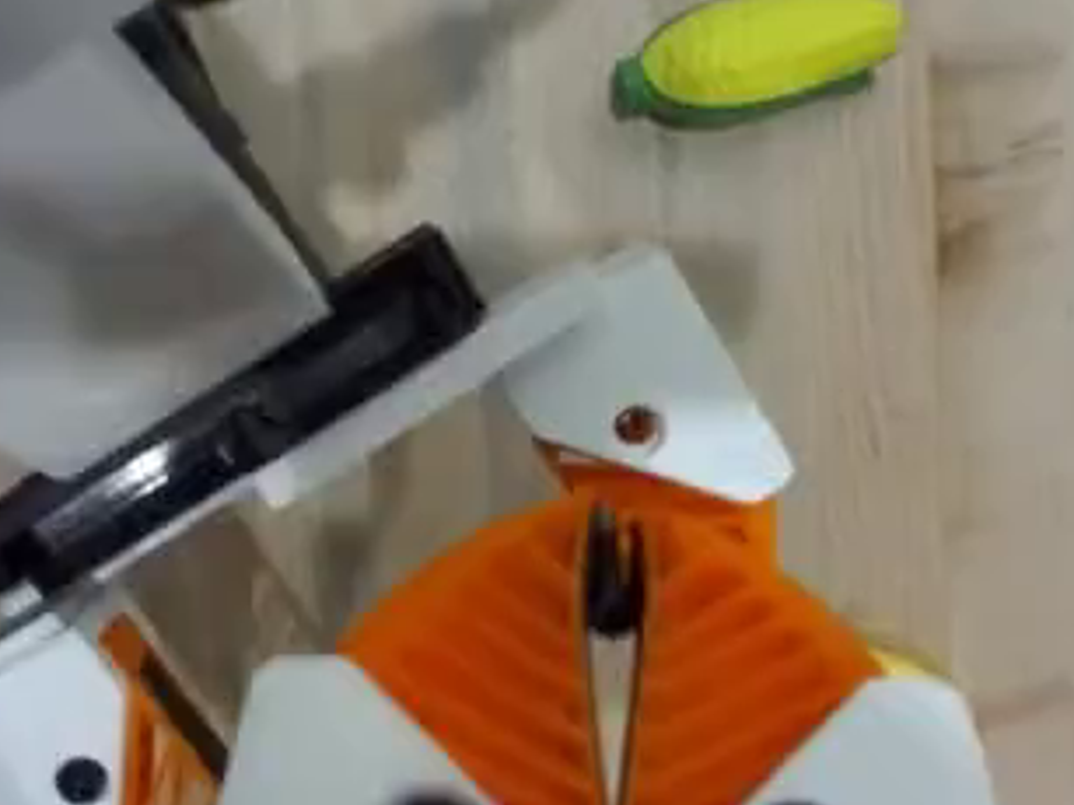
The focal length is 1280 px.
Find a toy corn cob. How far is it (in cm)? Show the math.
Pixel: (757, 54)
Edges: (612, 90), (901, 18)
Span in pixels = sqrt((901 - 612)^2 + (90 - 18)^2) = 298 px
Physical span ≈ 9.2 cm
Distance from the camera = focal length * physical span / span in pixels = 1280 * 9.2 / 298 = 39.5 cm
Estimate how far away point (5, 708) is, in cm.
24.4
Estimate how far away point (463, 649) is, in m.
0.168
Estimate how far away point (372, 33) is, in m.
0.399
